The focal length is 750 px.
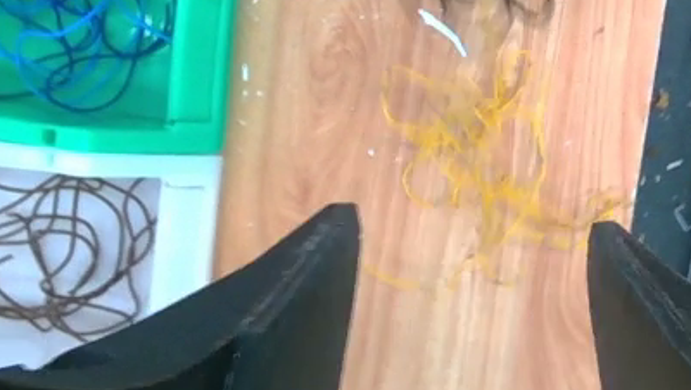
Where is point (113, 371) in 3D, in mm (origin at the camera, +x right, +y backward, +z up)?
(-20, -72, -15)

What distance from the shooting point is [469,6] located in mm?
374

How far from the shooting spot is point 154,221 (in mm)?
422

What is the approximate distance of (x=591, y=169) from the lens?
0.372 meters

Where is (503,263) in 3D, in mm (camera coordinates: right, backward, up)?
(84, -389, -36)

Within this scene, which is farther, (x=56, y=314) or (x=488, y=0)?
(x=56, y=314)

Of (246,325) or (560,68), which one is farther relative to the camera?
(560,68)

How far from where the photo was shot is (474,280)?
0.394 meters

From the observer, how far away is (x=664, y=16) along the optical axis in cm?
35.5

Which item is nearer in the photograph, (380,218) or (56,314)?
(380,218)

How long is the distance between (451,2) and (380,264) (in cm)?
14.3

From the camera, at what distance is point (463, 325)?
39.8 centimetres

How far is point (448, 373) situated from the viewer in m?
0.404

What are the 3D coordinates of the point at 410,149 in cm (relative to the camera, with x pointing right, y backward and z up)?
(3.5, -39.1, 2.4)

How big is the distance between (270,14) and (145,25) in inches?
2.52

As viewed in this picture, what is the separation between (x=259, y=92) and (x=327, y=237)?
0.288 metres

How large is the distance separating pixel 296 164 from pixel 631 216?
178 mm

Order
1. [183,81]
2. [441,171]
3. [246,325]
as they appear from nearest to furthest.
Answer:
[246,325] → [183,81] → [441,171]

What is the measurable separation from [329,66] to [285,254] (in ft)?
0.937

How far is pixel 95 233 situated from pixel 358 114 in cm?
15.7

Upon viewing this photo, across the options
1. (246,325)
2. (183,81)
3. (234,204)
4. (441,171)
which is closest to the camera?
(246,325)

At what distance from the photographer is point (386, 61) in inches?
15.25

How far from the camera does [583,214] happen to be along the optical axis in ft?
1.233
